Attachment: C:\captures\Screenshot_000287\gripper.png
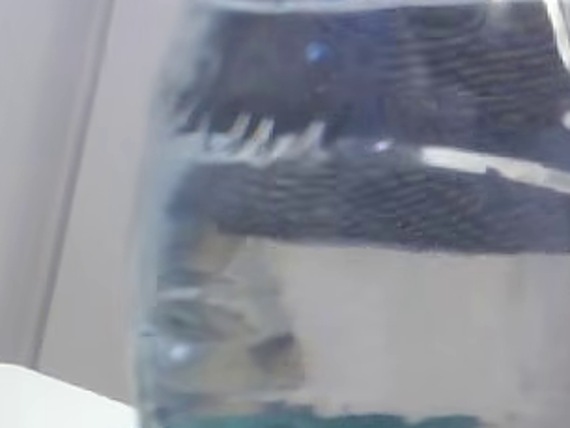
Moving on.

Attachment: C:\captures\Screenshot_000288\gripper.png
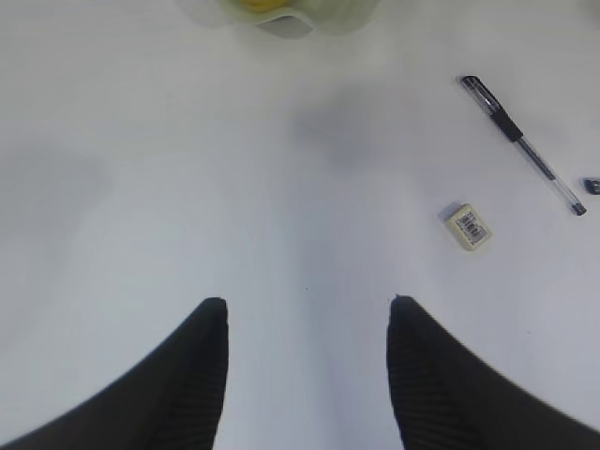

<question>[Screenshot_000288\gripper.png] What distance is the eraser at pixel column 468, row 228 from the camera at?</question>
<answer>about 36.3cm</answer>
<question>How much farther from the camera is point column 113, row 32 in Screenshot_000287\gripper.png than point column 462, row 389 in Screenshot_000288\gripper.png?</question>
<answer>94.8cm</answer>
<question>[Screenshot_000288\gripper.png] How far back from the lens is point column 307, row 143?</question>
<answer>about 36.3cm</answer>
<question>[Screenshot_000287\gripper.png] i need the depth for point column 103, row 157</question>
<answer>about 105.7cm</answer>
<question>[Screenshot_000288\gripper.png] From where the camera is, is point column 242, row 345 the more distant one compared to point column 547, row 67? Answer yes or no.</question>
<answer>no</answer>
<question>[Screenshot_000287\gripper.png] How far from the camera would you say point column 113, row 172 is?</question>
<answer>about 105.9cm</answer>
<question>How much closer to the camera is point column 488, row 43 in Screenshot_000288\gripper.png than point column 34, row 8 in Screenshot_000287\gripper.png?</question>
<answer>54.1cm</answer>
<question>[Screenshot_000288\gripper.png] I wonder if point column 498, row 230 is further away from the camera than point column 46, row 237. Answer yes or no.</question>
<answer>yes</answer>
